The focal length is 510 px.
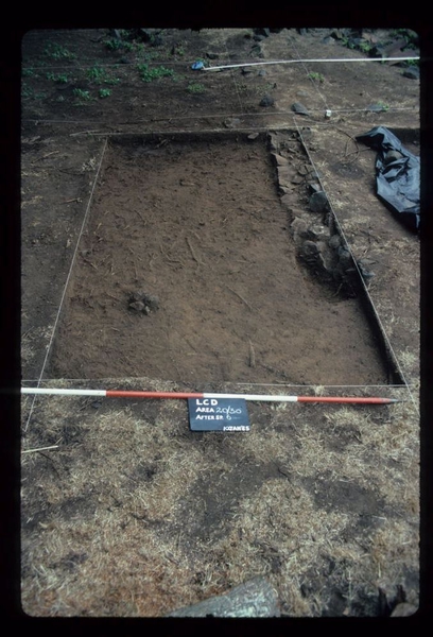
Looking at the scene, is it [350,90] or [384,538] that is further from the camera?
[350,90]

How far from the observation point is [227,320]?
4.71 metres

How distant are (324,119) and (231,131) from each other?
53.6 inches

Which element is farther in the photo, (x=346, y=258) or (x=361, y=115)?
(x=361, y=115)

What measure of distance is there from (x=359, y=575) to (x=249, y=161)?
17.7ft

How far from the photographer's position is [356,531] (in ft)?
9.36

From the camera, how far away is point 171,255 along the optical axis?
543 centimetres

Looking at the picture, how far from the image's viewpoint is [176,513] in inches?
116

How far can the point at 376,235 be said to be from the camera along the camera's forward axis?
534 cm

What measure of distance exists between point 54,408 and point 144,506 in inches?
40.0

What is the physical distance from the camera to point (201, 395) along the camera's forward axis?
142 inches

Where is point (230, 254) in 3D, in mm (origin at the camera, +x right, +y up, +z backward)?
(153, 683, -5465)

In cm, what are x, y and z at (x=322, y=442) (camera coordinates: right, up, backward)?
(69, -81, -337)

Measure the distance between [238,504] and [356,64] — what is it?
338 inches

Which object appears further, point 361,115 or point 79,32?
point 79,32

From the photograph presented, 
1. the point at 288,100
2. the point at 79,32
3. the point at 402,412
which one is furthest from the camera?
the point at 79,32

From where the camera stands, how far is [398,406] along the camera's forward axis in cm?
360

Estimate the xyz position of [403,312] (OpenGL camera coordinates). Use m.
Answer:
(1.62, 0.05, -4.44)

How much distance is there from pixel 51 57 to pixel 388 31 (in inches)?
266

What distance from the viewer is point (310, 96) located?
7.85 m

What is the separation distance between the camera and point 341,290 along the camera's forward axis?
5004 millimetres

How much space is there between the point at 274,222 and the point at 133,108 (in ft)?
10.5

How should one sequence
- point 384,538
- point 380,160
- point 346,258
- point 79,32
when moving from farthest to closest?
point 79,32, point 380,160, point 346,258, point 384,538
